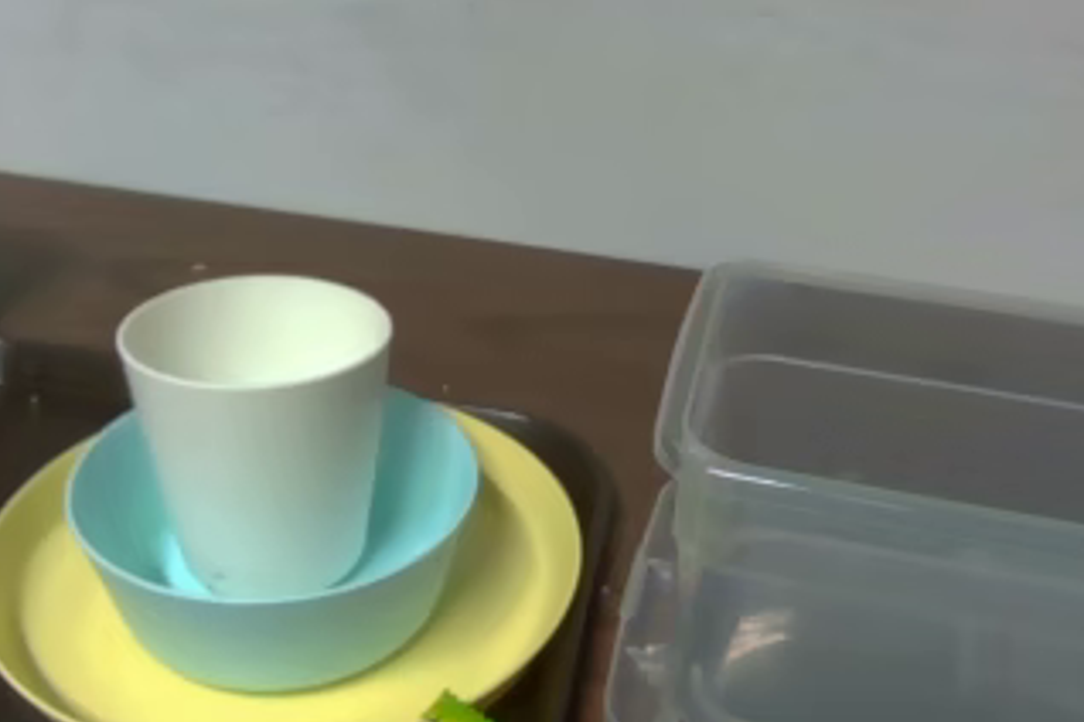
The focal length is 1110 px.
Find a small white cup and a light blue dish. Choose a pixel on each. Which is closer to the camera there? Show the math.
Small white cup: pixel (257, 349), depth ~ 34.5 cm
Light blue dish: pixel (240, 645), depth ~ 29.8 cm
Depths: 29.8 < 34.5
Answer: light blue dish
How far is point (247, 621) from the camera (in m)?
0.292
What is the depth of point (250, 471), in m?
0.304
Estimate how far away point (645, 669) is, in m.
0.330
